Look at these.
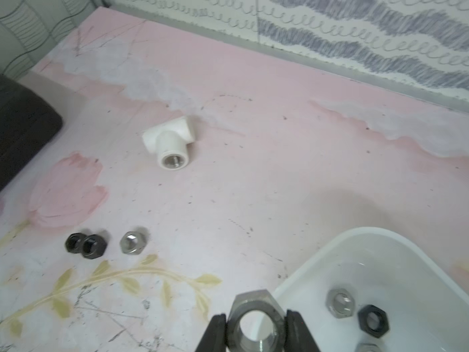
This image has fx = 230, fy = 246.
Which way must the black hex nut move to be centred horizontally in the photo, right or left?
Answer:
left
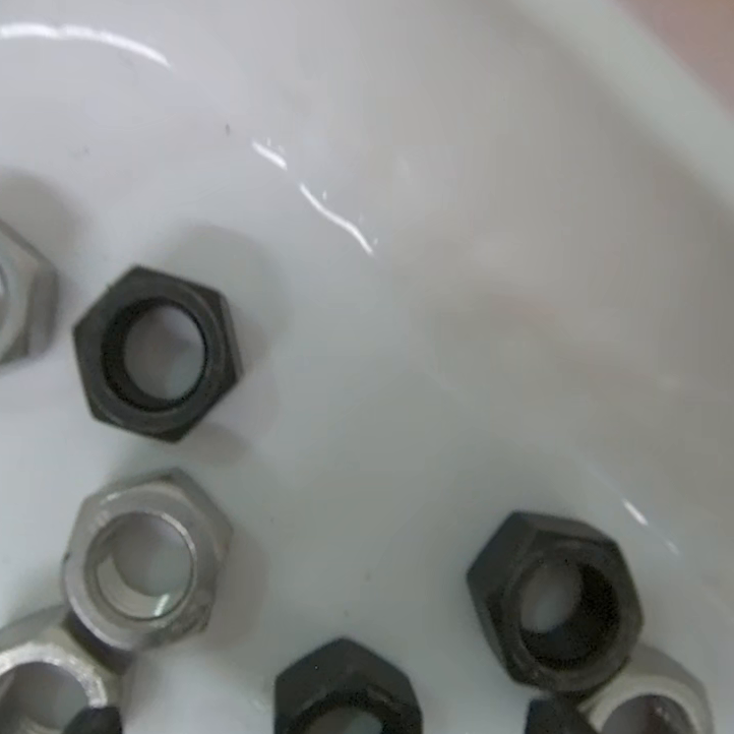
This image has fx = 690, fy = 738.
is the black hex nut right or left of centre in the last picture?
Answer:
left
